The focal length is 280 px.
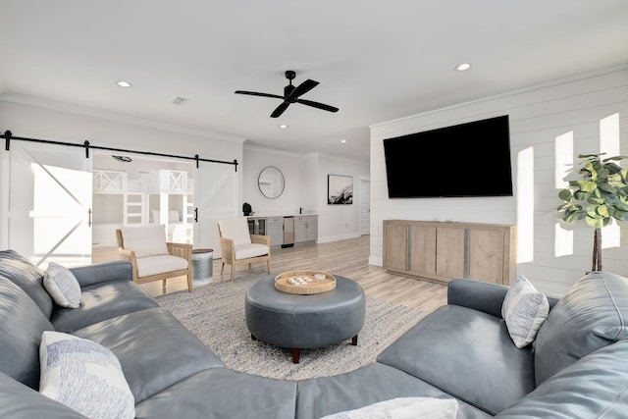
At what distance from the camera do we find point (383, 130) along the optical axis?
4.94 meters

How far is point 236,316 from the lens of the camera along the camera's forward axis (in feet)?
9.10

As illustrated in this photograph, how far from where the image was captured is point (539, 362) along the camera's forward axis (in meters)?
1.08

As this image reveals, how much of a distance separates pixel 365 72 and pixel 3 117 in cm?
470

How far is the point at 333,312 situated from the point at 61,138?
468 centimetres

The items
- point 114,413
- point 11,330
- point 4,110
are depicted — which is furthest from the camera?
point 4,110

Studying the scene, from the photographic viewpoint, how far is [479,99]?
3.84 metres

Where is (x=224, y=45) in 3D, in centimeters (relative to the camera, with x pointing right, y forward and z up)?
(-82, 252, 149)

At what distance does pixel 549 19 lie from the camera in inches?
85.4

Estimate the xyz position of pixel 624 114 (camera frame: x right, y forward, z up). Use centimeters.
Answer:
(327, 292, 100)

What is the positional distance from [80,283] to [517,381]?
3015 millimetres

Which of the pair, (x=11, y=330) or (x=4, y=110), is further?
(x=4, y=110)

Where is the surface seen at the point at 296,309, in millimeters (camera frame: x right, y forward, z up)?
(-118, 1898, -685)

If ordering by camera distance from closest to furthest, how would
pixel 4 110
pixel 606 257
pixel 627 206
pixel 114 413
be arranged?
pixel 114 413 < pixel 627 206 < pixel 606 257 < pixel 4 110

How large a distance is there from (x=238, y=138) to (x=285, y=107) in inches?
127

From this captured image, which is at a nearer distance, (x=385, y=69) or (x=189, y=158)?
(x=385, y=69)

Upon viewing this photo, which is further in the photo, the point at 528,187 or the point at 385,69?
the point at 528,187

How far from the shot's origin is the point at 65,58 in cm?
274

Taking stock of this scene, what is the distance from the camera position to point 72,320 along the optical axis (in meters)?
1.71

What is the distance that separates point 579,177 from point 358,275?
2.99m

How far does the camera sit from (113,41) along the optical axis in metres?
2.45

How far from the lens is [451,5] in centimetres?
202

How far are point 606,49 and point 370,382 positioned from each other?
3.67 m
